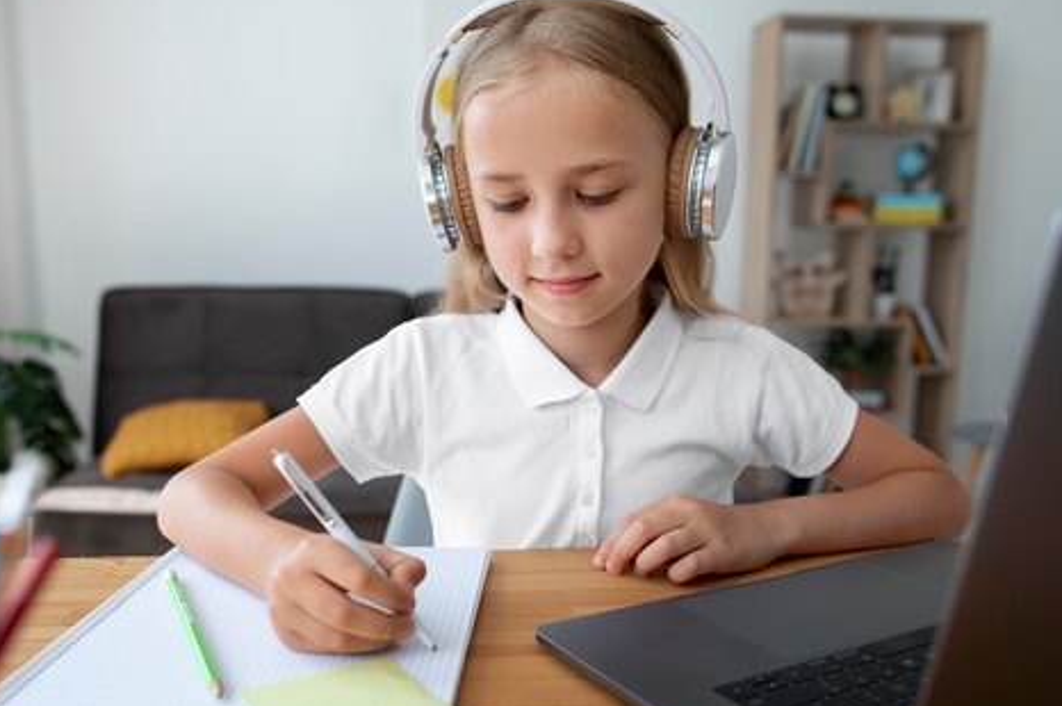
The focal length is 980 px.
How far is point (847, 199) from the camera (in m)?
3.439
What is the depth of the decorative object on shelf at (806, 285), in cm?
348.8
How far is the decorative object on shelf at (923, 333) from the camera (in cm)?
357.2
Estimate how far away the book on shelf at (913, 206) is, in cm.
342.0
